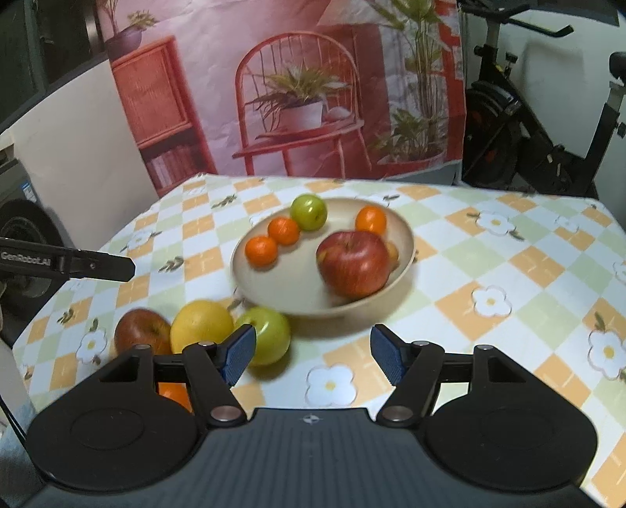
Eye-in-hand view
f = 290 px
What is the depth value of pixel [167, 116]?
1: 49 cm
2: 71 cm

2

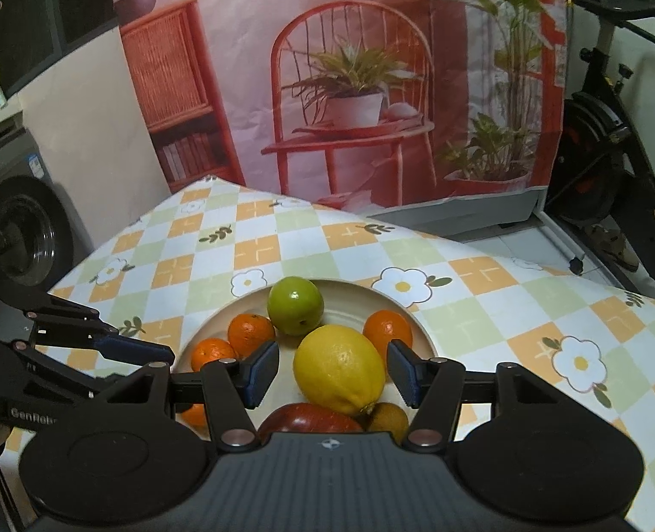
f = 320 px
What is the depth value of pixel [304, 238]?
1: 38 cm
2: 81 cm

1

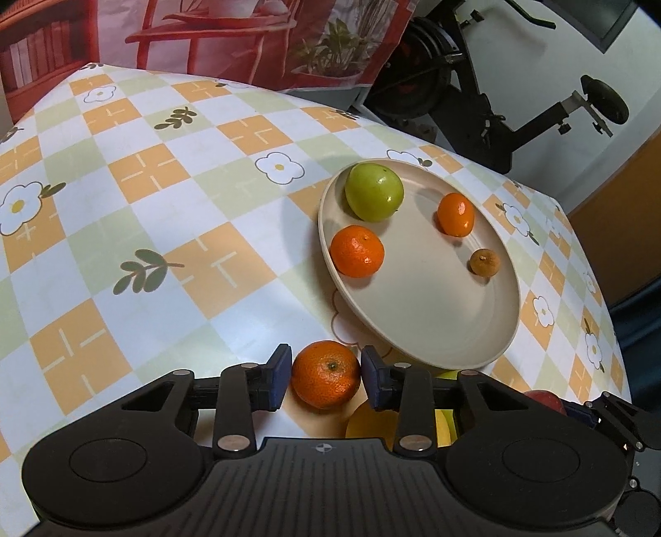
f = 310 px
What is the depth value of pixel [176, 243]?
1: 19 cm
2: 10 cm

1

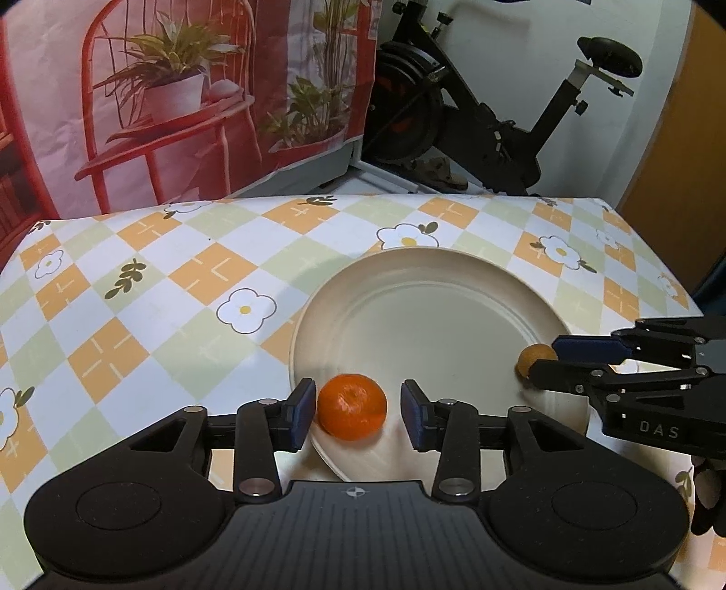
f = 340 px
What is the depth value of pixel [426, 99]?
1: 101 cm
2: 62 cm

1

